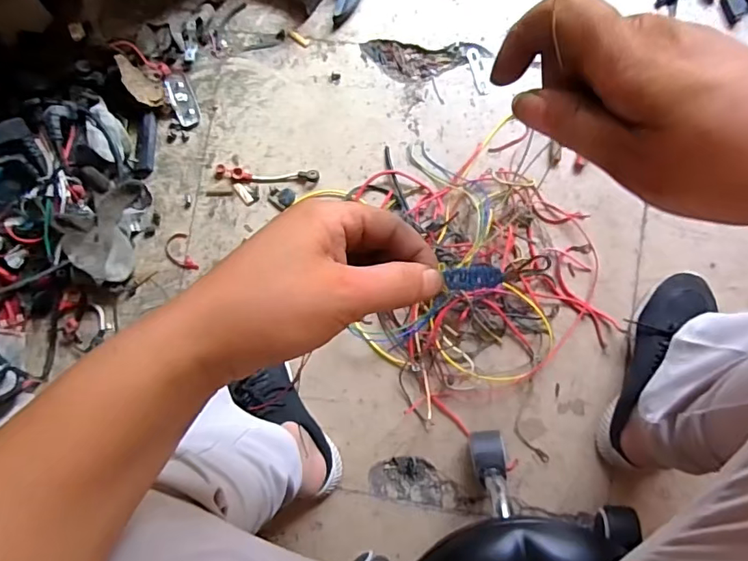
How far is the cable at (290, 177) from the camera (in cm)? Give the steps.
Edges: (214, 172), (319, 178)
Real size ≈ 14.4 cm
Apparent size = √((319 − 214)² + (178 − 172)²) = 105 px
Focal length ≈ 510 px
Depth = focal length × real size / apparent size = 510 × 14.4 / 105 = 69.9 cm
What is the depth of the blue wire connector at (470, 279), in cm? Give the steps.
Edges: (444, 282), (504, 273)
Real size ≈ 3.1 cm
Apparent size = √((504 − 444)² + (282 − 273)²) = 61 px
Depth = focal length × real size / apparent size = 510 × 3.1 / 61 = 25.9 cm
